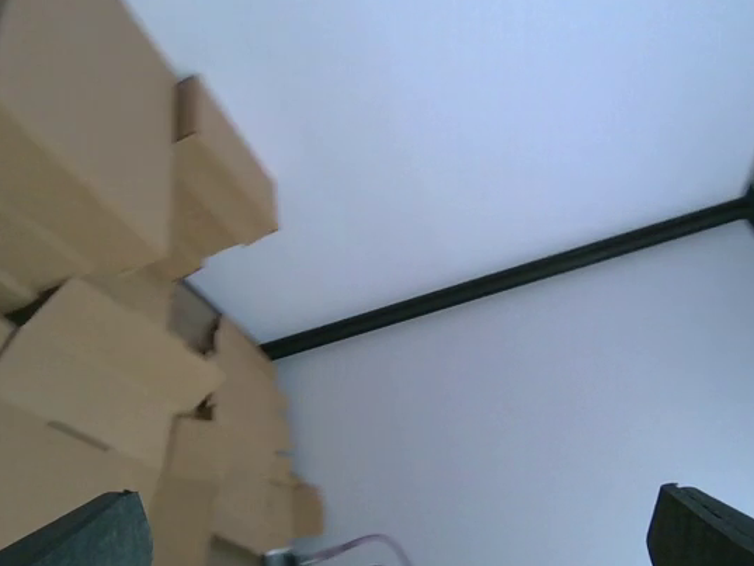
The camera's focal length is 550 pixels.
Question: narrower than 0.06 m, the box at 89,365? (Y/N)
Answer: N

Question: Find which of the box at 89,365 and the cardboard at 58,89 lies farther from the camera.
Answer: box

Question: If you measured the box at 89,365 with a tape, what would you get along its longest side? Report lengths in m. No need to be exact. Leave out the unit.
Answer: 0.17

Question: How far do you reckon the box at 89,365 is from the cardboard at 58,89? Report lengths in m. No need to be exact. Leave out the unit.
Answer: 0.26

